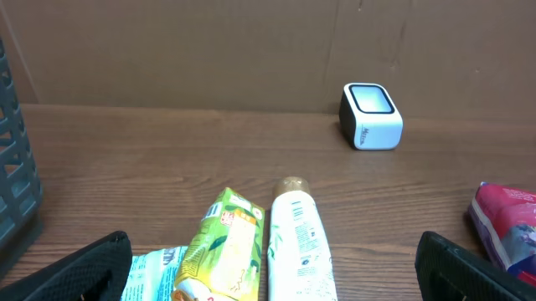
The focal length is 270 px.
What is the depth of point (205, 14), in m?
0.53
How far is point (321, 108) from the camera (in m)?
0.63
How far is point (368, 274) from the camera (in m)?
0.28
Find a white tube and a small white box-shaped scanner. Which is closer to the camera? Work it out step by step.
White tube: pixel (300, 270), depth ≈ 23.4 cm
Small white box-shaped scanner: pixel (369, 115), depth ≈ 47.9 cm
Comparison: 23.4 < 47.9
Closer: white tube
